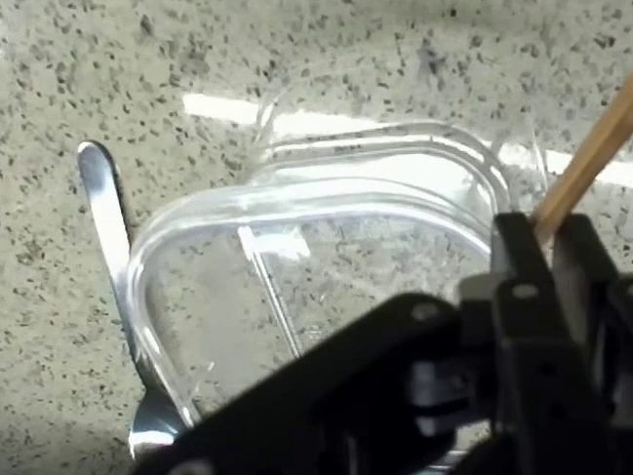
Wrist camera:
(1) What's the distance to point <585, 235> from the camera position?
A. 23 cm
B. 15 cm
Solution: B
(2) does point <82, 427> sit closer to the lens than point <572, 323> does
A. Yes
B. No
Solution: B
(3) point <506, 109> or point <535, 438> nearer to camera
A. point <535, 438>
B. point <506, 109>
Solution: A
(4) What's the distance to point <423, 160> from the camera position?
A. 25 cm
B. 12 cm
Solution: A
(5) Say the depth of point <129, 204>.
A. 30 cm
B. 56 cm
C. 105 cm
Solution: A
(6) If you measured straight from point <423, 160> to point <506, 109> with a ruler, what would you get?
A. 6 cm
B. 3 cm
Solution: B
(7) Could you work out the distance between point <82, 427> and point <572, 323>?
A. 45 cm
B. 31 cm
C. 66 cm
D. 21 cm
Solution: B
